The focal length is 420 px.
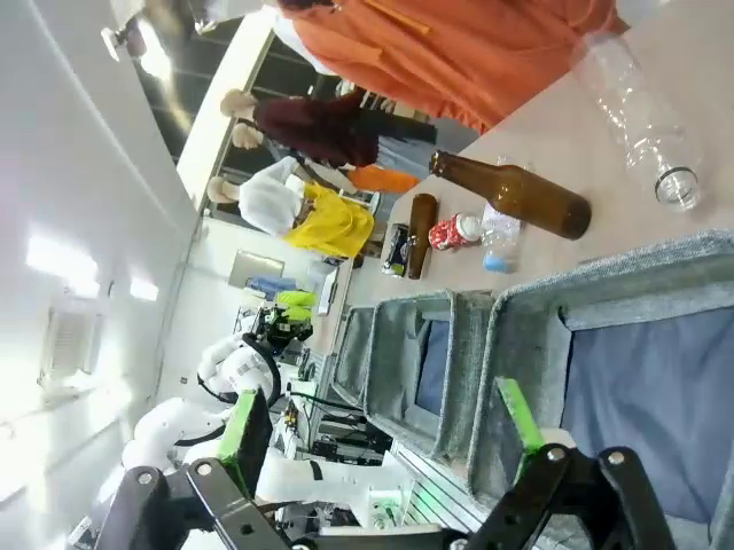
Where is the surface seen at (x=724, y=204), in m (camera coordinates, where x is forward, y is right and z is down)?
(0.249, 0.294, -0.065)

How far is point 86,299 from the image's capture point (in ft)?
8.911

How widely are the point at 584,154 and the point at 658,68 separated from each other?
151 millimetres

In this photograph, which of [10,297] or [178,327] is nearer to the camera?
[10,297]

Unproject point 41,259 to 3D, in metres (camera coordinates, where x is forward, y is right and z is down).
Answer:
(2.043, -2.042, -0.150)

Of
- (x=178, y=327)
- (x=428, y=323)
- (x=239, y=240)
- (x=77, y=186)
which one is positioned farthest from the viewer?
(x=239, y=240)

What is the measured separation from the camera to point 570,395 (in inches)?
15.03

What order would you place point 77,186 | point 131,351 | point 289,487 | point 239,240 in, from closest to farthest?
1. point 289,487
2. point 77,186
3. point 131,351
4. point 239,240

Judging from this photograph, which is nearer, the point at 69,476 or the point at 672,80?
the point at 672,80

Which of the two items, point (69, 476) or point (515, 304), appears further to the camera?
point (69, 476)

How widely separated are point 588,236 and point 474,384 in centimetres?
22.2

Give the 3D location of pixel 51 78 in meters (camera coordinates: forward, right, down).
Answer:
(1.650, -1.789, -1.158)

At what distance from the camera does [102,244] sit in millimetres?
2865

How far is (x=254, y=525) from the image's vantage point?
0.253 feet

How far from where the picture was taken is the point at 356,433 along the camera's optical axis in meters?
2.590

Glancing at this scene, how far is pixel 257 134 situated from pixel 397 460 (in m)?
2.202

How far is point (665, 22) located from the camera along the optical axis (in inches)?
12.48

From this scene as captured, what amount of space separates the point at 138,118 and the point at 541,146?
344.0 cm

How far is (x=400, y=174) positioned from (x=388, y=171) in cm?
8.3

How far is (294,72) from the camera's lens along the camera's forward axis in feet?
16.025

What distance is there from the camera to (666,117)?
32.0 cm

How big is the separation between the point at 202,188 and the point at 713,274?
17.752 feet

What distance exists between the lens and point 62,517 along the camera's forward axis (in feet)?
7.586
